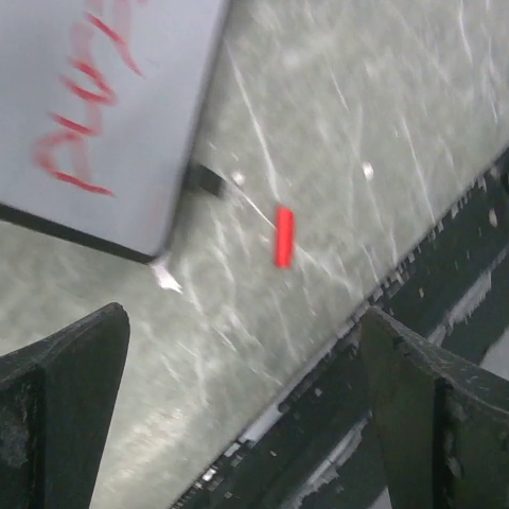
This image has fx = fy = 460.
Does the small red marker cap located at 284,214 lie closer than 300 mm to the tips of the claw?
yep
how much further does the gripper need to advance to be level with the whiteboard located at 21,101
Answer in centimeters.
6.6 cm along the approach axis.
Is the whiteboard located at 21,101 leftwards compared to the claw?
yep
